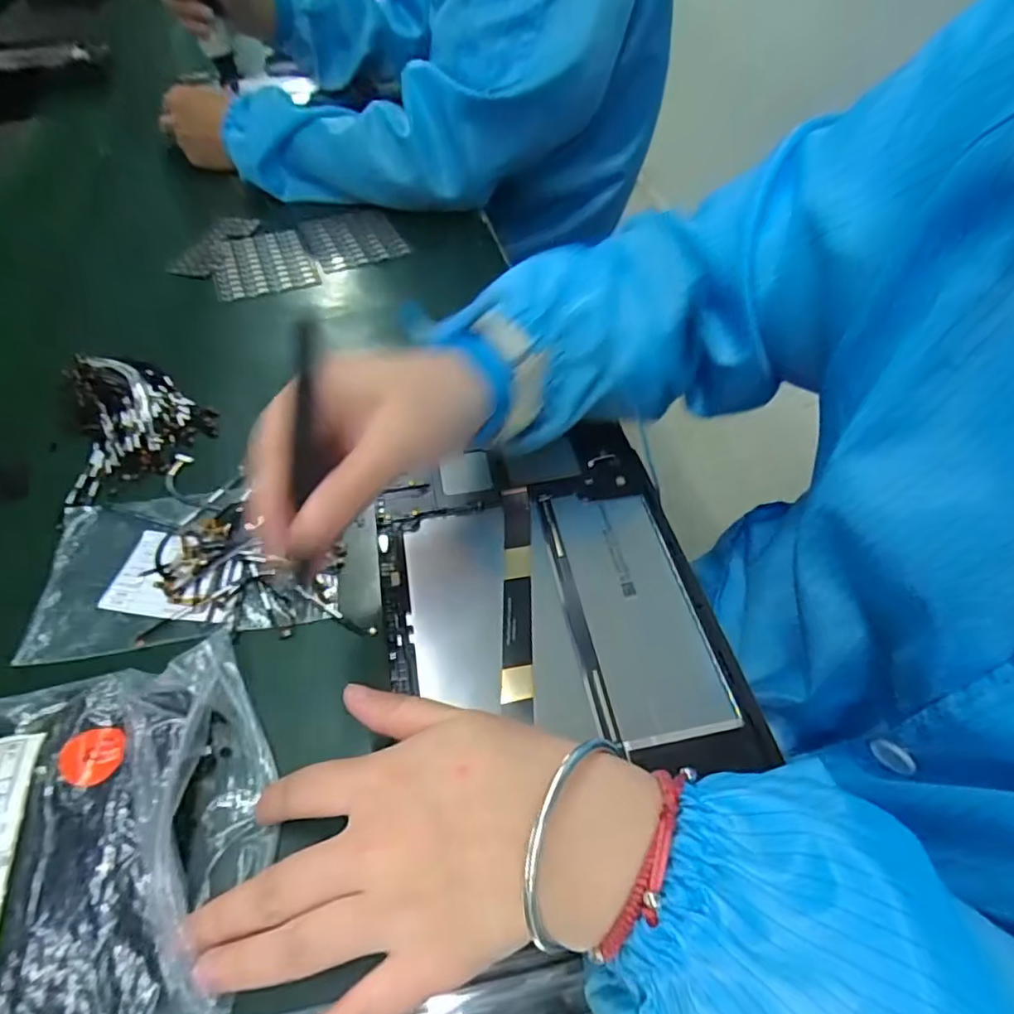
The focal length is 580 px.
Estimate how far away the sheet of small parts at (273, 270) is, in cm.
51.7
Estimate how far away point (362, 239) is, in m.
0.542
